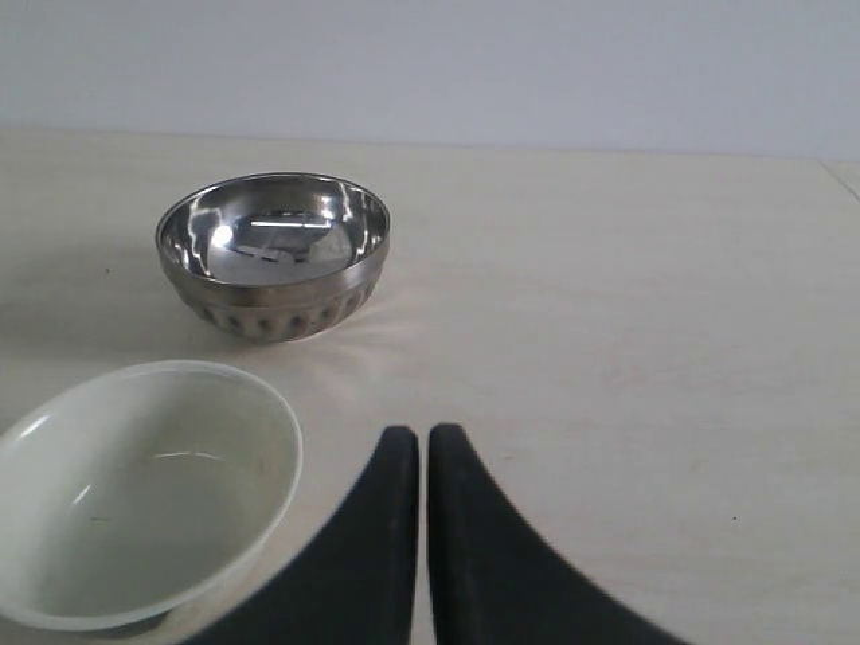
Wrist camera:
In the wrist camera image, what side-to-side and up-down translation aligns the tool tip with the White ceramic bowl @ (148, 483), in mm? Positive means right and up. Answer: (-128, -119)
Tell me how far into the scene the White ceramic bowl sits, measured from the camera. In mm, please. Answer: 312
